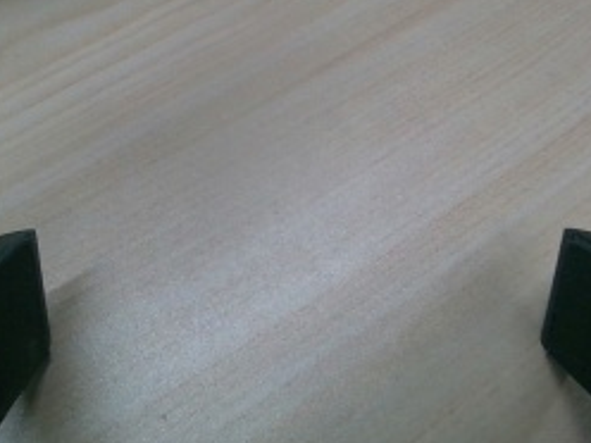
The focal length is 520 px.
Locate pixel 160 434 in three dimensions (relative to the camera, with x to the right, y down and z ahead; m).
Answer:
(-0.024, 0.039, 0.092)

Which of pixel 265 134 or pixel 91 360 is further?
pixel 265 134

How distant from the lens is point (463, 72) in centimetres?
13.5

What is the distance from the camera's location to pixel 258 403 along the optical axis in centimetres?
9.6

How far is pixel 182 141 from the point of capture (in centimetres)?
11.9

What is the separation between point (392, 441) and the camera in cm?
9.5

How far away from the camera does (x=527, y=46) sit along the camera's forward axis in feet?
0.462

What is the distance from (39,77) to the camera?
0.124 m

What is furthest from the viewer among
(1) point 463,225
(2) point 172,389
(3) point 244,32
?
(3) point 244,32

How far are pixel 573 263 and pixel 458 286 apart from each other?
0.095ft

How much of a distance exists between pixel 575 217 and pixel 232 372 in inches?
3.19

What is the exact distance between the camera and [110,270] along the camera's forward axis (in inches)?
4.11

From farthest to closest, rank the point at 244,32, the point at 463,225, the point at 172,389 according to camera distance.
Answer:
the point at 244,32
the point at 463,225
the point at 172,389

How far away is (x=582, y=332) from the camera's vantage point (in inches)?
3.25

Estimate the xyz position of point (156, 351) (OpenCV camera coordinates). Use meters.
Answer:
(-0.027, 0.025, 0.098)

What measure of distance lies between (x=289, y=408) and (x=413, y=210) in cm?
5.0

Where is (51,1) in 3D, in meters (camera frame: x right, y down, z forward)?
(-0.067, -0.061, 0.135)

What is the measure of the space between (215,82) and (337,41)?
0.112ft

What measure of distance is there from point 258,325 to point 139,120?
0.188 feet

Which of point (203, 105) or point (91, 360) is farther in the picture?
point (203, 105)

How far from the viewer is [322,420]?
0.313 feet

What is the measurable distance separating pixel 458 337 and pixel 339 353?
2.4 cm
